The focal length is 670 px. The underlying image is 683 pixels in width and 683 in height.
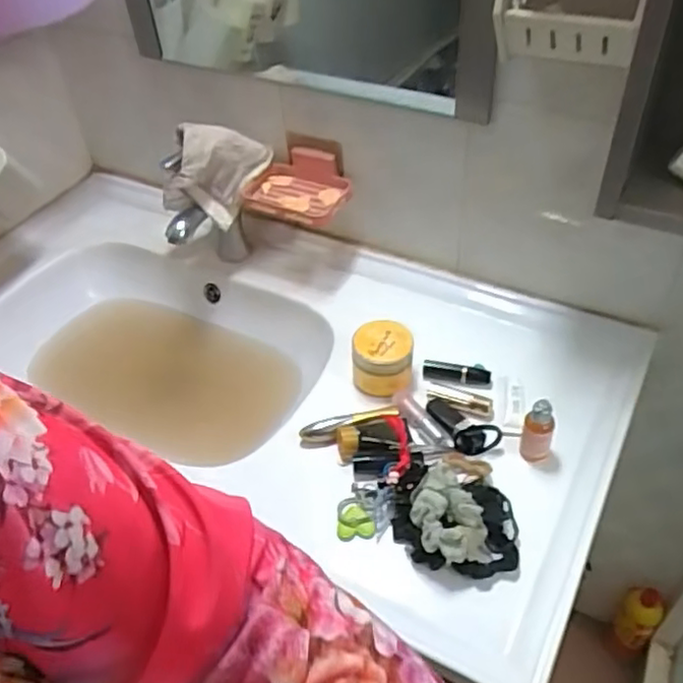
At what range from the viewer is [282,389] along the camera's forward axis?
0.96 m

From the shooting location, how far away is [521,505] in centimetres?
66.3

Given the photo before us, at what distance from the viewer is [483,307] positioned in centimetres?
83.3

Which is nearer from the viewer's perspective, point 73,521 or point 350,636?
point 73,521

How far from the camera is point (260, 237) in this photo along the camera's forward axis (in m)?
0.99

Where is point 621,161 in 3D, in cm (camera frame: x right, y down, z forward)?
(22.8, -14.7, 54.2)

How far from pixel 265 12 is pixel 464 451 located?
75.3 cm

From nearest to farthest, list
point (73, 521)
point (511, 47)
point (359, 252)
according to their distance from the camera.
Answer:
point (73, 521), point (511, 47), point (359, 252)

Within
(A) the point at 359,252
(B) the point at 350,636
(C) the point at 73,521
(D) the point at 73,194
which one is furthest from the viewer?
(D) the point at 73,194

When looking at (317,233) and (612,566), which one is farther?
(612,566)

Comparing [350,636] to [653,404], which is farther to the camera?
[653,404]

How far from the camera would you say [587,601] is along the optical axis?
120.9 cm

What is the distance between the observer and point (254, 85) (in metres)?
0.80

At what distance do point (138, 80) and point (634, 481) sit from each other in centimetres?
89.3

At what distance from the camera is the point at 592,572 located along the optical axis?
1.16 m

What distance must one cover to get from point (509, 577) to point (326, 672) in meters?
0.40

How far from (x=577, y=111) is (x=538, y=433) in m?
0.32

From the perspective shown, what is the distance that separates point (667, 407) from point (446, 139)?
423 mm

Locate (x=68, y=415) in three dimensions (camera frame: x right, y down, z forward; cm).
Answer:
(-9.9, 2.7, 24.2)

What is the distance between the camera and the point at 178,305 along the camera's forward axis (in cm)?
97.7

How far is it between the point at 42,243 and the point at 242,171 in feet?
1.23

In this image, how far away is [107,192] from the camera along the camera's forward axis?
1.04m

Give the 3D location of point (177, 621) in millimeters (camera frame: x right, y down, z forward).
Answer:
(-57, 97, 230)
